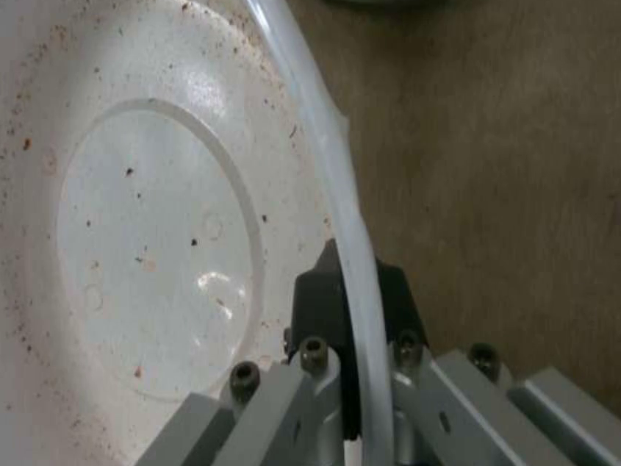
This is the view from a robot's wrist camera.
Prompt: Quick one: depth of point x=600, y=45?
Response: 0.605 metres or so.

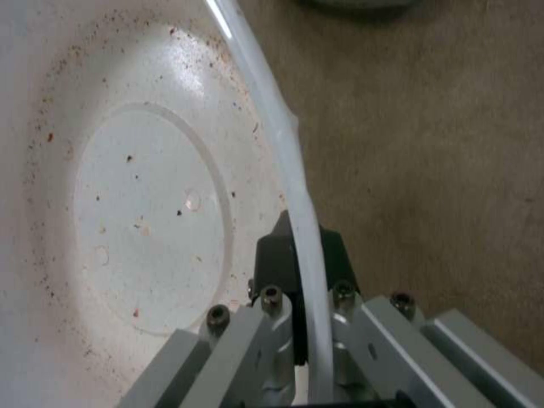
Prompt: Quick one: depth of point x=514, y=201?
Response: 0.591 metres or so.

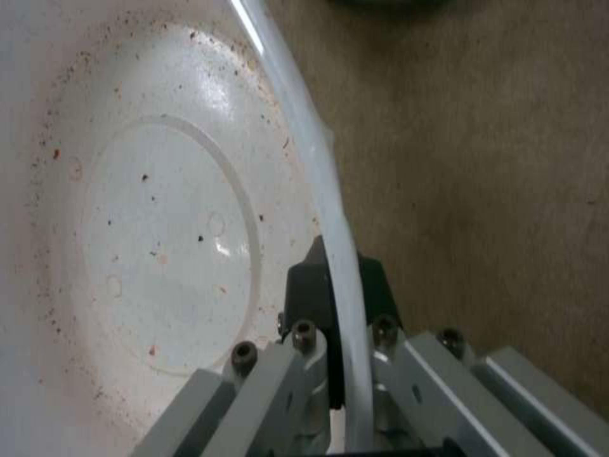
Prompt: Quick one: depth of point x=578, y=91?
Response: 0.572 metres or so.

